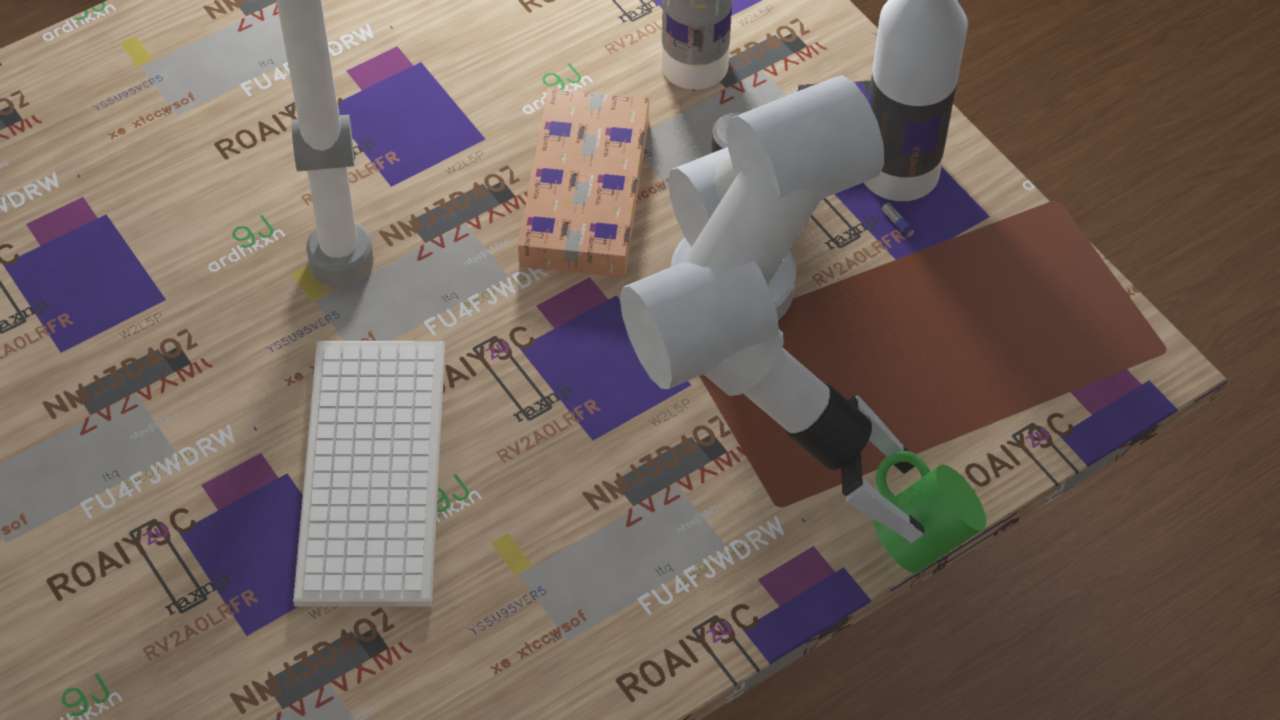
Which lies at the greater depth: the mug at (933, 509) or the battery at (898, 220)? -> The battery
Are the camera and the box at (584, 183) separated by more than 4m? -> No
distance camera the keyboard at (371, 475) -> Around 2.25m
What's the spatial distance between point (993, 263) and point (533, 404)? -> Around 0.51m
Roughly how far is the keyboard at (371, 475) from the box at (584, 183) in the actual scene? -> Around 0.41m
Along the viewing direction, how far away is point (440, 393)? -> Around 2.30m
